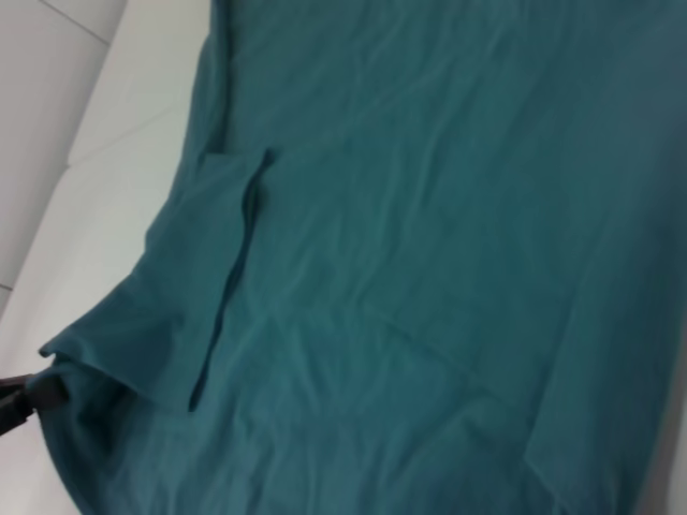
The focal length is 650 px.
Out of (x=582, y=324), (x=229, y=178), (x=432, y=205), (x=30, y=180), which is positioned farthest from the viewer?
(x=30, y=180)

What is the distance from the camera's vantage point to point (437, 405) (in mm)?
270

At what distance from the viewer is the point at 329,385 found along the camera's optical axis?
1.055ft

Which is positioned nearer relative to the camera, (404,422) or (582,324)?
(582,324)

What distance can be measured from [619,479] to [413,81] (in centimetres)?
24.6

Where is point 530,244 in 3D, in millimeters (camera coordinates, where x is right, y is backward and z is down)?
(75, -270, -7)

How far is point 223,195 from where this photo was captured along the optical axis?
47.7cm

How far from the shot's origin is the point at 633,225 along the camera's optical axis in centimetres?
23.8

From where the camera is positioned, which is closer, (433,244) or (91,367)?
(433,244)

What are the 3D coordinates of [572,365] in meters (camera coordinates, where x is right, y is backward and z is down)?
(0.079, -0.231, 0.037)

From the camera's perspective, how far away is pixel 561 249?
10.12 inches

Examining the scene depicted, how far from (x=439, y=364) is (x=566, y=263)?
0.222 ft

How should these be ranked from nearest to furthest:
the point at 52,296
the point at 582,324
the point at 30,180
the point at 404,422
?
the point at 582,324
the point at 404,422
the point at 52,296
the point at 30,180

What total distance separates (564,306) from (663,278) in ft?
0.12

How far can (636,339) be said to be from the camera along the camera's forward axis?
222 millimetres

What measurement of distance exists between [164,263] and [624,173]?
340 millimetres

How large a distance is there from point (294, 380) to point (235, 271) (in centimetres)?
11.3

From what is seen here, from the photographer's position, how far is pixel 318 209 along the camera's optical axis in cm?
39.2

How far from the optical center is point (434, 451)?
0.851 ft

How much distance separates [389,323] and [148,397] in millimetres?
209

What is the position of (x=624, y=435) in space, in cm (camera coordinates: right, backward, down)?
(9.0, -21.4, 5.7)

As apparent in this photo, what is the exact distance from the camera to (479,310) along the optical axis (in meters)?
0.27
